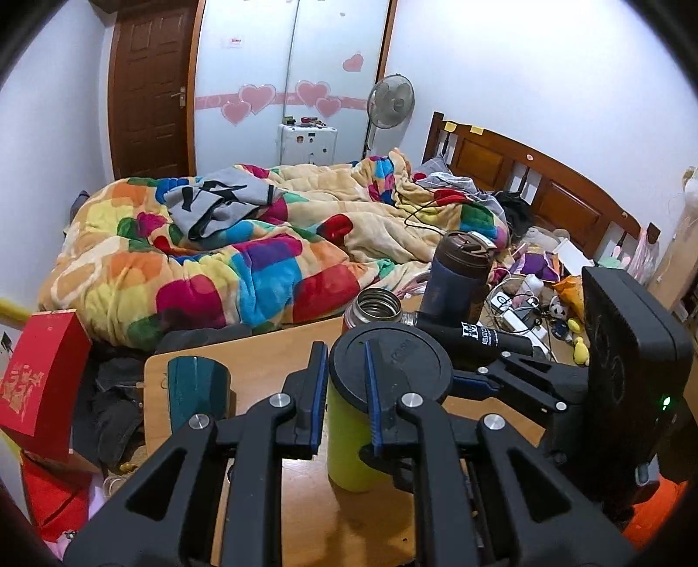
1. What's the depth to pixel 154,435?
205 mm
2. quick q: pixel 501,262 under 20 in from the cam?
no
